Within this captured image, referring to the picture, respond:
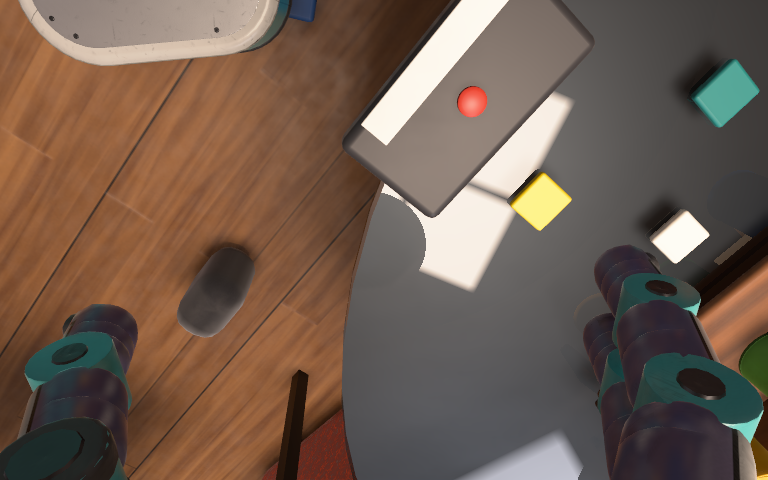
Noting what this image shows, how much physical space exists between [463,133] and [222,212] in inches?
38.07

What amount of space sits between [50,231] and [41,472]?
1.38 meters

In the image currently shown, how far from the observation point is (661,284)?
93mm

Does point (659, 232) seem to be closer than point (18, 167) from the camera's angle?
Yes

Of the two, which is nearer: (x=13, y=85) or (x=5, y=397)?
(x=13, y=85)

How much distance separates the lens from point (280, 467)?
1.12m

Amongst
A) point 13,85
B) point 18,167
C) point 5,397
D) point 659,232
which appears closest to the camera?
point 659,232

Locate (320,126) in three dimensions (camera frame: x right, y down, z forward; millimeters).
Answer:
(-153, -274, 1121)

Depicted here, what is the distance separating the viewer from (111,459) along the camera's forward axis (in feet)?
0.24

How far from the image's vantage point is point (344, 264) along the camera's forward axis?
4.203ft

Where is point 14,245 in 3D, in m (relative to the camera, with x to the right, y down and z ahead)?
(-0.947, 0.014, 1.192)

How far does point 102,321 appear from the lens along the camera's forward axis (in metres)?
0.10

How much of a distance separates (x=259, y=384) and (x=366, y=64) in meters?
0.99

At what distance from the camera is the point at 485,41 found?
0.33 metres

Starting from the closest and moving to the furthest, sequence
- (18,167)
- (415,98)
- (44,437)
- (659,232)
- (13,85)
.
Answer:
1. (44,437)
2. (415,98)
3. (659,232)
4. (13,85)
5. (18,167)

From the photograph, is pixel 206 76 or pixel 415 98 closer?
pixel 415 98

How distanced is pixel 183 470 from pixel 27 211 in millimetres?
962

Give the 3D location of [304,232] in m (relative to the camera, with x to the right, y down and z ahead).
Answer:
(-0.211, -0.020, 1.233)

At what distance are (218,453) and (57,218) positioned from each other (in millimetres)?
891

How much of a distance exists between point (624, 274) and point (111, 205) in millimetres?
1298

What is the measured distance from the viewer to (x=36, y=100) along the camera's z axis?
105.3 cm

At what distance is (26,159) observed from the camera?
3.627 feet

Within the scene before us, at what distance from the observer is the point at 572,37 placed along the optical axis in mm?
329
